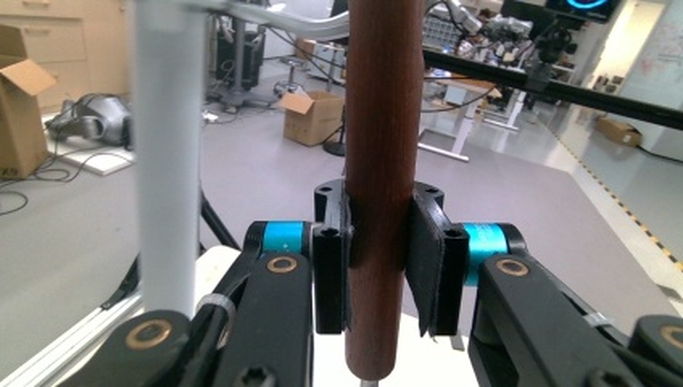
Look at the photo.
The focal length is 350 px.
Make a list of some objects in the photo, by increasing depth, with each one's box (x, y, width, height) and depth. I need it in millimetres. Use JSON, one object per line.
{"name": "cardboard box", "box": [0, 26, 56, 153], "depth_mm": 1676}
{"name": "wooden drawer cabinet", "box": [0, 16, 87, 47], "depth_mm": 2092}
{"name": "cardboard box", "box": [280, 90, 65, 57], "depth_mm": 2689}
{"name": "white desk", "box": [483, 90, 44, 41], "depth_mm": 5076}
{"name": "cardboard box", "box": [596, 118, 45, 29], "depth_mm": 5343}

